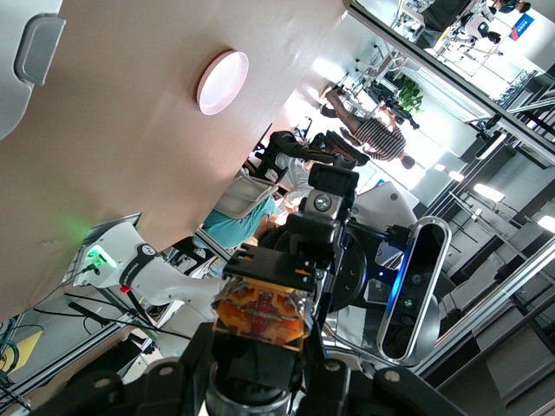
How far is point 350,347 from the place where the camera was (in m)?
0.28

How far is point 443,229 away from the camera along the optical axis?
0.778ft

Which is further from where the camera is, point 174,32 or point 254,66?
point 254,66

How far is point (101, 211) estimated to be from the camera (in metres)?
0.85

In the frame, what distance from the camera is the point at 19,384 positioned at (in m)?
1.25

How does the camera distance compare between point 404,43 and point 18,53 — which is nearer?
point 18,53

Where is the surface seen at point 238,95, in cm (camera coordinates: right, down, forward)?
(-13.2, -36.3, 105.0)

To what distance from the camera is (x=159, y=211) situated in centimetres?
115.0

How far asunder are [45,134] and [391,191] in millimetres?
557

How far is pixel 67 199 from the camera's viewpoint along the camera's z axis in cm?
70.4

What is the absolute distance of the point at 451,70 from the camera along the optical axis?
1235 mm

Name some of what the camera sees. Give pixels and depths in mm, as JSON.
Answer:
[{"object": "orange switch", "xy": [260, 312], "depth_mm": 136}]

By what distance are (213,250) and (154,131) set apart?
0.92 meters

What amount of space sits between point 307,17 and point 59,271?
3.448 ft

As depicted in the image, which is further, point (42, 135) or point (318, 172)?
point (42, 135)

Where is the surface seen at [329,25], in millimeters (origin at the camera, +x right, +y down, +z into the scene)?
(192, -720, 1290)

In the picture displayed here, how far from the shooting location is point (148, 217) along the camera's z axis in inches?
43.67

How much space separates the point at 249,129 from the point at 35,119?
884 mm
